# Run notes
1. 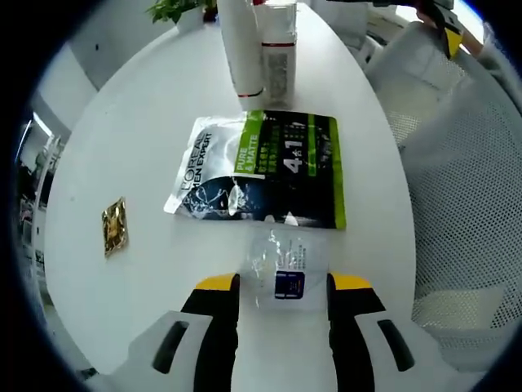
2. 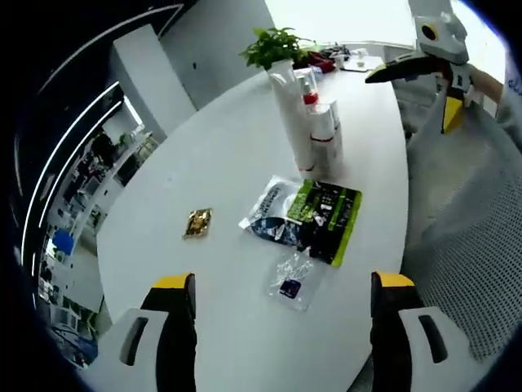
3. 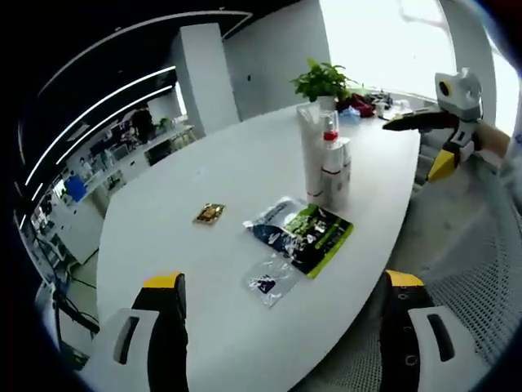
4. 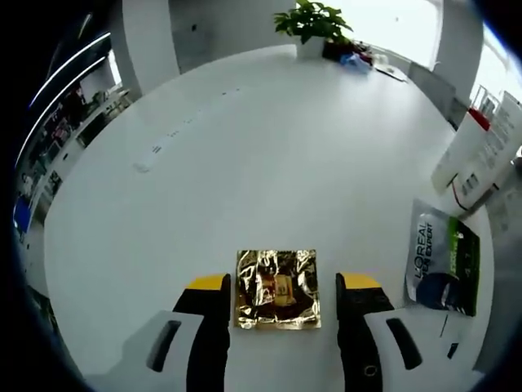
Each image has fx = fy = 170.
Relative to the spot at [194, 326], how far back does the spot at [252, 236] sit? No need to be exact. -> 89 mm
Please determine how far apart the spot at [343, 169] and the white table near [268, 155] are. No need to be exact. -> 87 mm
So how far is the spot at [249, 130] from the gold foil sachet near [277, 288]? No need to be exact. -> 199 mm
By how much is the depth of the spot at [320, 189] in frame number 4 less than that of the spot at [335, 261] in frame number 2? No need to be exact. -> 26 mm
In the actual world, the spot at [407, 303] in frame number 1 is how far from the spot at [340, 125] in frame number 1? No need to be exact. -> 195 mm
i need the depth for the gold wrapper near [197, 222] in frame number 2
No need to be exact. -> 310 mm
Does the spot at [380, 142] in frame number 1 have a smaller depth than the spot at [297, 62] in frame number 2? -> yes
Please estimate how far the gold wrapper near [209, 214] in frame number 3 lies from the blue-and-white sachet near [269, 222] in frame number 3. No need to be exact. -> 145 mm
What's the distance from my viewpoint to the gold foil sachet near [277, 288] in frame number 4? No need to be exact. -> 118 mm
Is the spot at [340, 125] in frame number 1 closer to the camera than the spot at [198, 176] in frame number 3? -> yes
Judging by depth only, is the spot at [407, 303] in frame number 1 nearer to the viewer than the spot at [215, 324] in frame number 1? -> no
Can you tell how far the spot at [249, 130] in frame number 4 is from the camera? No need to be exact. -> 225 mm
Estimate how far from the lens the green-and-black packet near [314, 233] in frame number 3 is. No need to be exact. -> 269 mm
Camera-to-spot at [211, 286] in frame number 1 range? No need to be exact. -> 85 mm
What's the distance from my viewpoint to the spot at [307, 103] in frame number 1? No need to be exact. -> 177 mm
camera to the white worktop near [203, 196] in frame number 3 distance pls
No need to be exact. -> 428 mm
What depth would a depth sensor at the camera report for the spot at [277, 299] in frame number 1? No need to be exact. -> 117 mm
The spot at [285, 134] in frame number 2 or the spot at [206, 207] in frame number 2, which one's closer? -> the spot at [206, 207] in frame number 2
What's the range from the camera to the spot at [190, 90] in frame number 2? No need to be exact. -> 2483 mm
